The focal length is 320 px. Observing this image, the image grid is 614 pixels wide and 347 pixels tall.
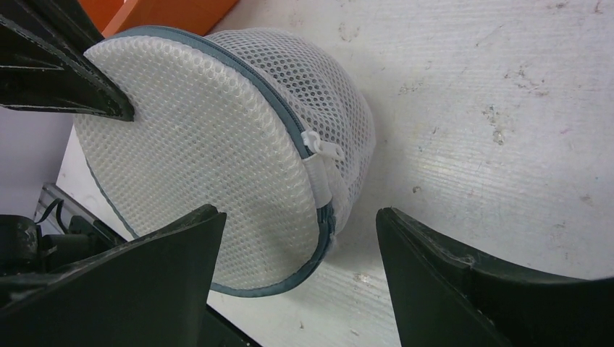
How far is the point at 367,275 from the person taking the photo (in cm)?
24.6

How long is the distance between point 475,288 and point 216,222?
107 mm

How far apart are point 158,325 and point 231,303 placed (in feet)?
0.835

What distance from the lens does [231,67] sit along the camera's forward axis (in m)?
0.128

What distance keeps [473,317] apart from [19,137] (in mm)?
817

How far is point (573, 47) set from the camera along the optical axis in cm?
19.4

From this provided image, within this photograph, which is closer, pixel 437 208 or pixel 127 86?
pixel 127 86

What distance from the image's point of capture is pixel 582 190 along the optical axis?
0.181 m

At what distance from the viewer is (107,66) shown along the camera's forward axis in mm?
148

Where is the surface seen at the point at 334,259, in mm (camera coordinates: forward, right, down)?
(263, 25, 72)

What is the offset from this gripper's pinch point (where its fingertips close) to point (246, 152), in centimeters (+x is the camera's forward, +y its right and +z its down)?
(-0.8, -2.3, -2.7)

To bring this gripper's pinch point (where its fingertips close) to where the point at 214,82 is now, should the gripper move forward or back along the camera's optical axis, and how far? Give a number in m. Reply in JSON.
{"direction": "back", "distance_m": 0.020}

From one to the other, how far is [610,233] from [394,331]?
143 mm

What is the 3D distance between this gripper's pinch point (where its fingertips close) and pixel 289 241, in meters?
0.019

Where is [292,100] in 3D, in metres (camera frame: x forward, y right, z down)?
(0.145, -0.005, -0.034)

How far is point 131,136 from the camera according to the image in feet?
0.559

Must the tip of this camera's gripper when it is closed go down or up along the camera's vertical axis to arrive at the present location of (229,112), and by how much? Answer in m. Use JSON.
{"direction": "up", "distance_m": 0.044}

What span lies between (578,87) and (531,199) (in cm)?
7.4

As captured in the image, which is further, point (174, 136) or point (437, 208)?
point (437, 208)

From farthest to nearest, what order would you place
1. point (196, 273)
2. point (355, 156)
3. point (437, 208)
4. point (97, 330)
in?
1. point (437, 208)
2. point (355, 156)
3. point (196, 273)
4. point (97, 330)

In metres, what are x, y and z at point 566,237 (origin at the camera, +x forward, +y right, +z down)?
(0.182, 0.153, 0.038)

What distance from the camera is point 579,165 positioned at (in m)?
0.184

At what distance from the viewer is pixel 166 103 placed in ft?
0.484

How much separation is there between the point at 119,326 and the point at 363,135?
0.545ft

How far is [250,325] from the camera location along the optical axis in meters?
0.303

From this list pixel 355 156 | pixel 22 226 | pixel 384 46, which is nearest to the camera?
pixel 355 156
